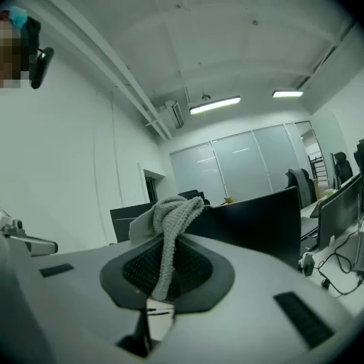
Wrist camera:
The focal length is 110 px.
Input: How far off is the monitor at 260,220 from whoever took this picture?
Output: 20 cm.
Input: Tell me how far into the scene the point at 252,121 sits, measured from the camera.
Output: 253 cm.
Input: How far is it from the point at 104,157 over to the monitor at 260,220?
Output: 132 cm.
